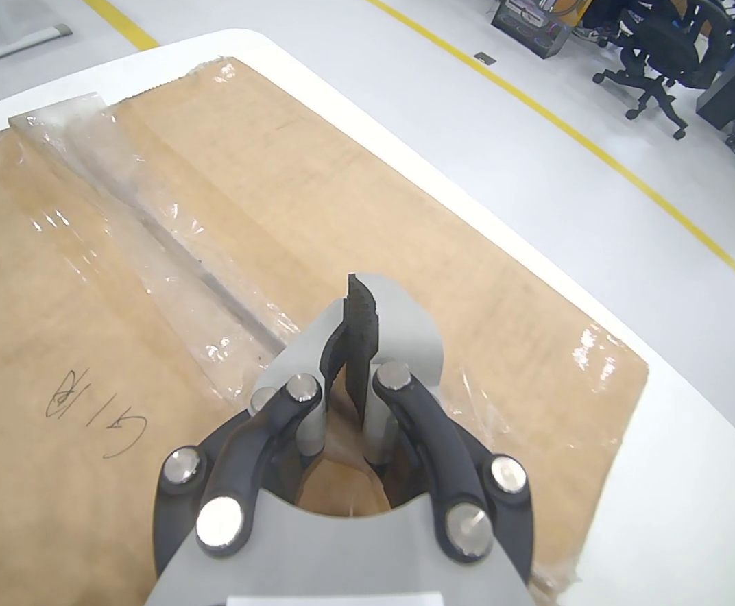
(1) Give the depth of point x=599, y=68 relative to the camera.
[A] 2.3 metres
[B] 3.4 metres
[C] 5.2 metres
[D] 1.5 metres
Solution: [A]
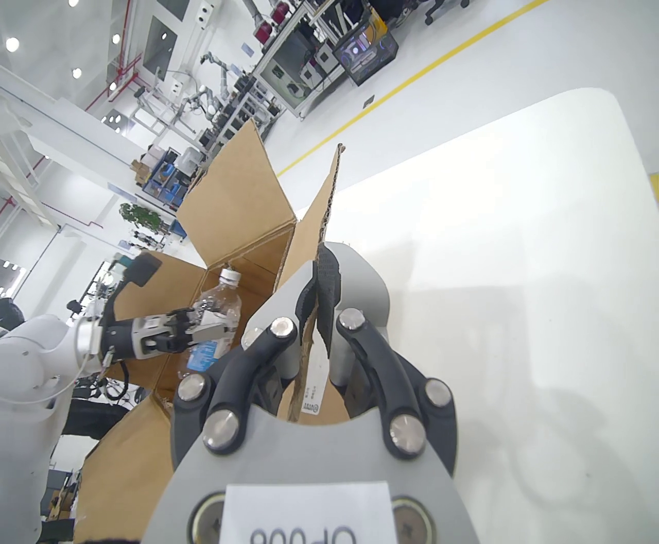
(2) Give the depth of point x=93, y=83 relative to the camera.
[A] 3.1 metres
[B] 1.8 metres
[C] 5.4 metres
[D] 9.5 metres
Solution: [C]
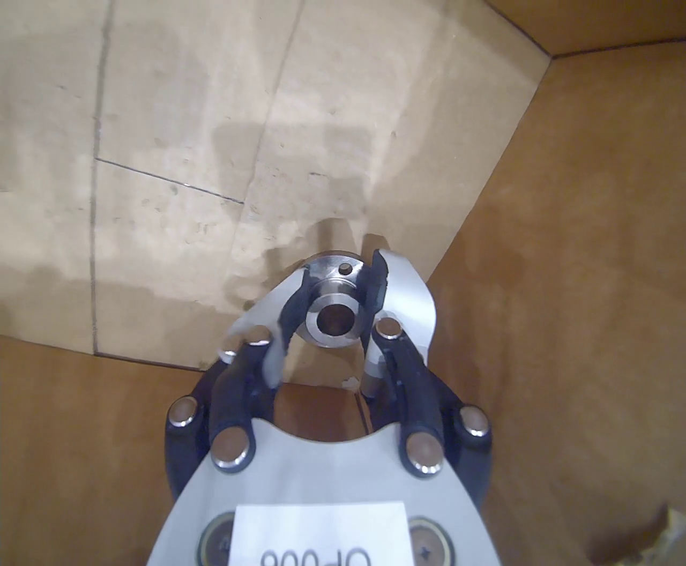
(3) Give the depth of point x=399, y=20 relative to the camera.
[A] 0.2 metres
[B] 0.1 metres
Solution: [B]
